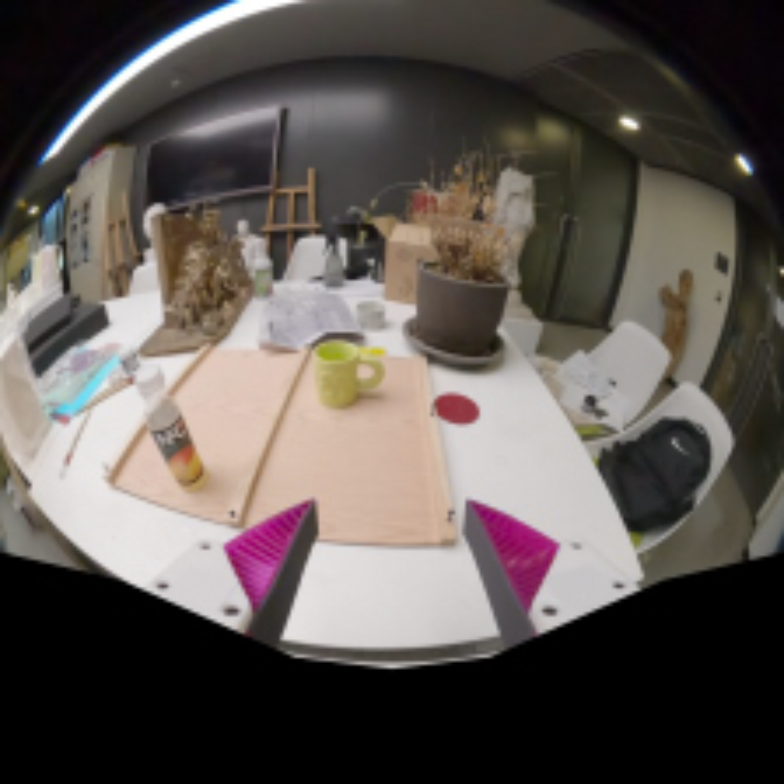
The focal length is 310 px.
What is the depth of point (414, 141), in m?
1.95
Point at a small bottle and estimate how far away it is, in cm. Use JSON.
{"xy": [166, 418], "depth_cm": 30.0}
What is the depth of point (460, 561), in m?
0.33
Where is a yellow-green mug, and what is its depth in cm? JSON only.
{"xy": [334, 372], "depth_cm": 50.7}
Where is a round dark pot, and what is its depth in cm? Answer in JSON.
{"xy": [456, 316], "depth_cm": 65.5}
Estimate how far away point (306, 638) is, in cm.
23.2
